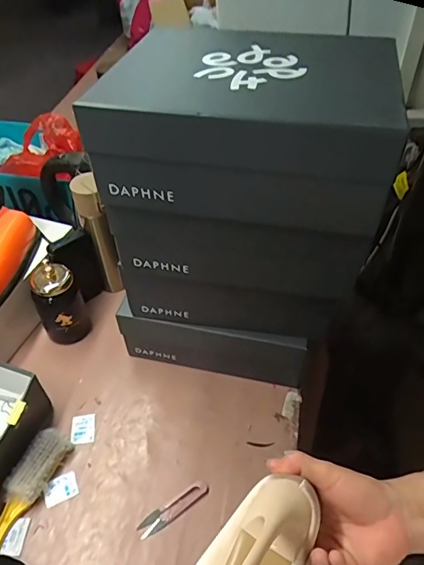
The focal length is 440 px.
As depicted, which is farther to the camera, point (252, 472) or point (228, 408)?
point (228, 408)

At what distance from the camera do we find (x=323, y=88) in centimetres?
48.4

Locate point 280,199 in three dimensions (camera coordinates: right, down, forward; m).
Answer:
(0.067, -0.081, 0.432)

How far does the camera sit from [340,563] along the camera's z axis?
12.97 inches

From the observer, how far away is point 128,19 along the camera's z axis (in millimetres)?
1669

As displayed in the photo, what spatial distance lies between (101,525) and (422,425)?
0.77 m

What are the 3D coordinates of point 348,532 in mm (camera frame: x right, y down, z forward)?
(116, 213, 377)

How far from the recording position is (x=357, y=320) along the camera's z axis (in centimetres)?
92.3

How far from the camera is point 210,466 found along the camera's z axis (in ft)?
2.11

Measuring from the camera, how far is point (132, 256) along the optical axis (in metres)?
0.56

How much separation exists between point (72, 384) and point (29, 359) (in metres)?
0.09

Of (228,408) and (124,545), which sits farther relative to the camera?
(228,408)

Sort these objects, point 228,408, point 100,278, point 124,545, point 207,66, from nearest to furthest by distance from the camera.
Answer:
point 207,66 → point 124,545 → point 228,408 → point 100,278

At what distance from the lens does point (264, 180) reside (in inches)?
16.51

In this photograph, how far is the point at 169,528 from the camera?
58.7cm

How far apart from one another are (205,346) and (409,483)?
1.230 feet

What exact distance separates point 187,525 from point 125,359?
292mm

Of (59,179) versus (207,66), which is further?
(59,179)

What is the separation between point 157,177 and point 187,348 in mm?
343

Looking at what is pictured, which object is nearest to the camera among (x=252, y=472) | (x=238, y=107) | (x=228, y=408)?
(x=238, y=107)

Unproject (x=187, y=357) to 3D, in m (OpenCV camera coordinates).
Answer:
(-0.041, 0.125, 0.737)

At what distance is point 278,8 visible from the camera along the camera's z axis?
27.52 inches

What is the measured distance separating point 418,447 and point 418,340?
32.1 cm
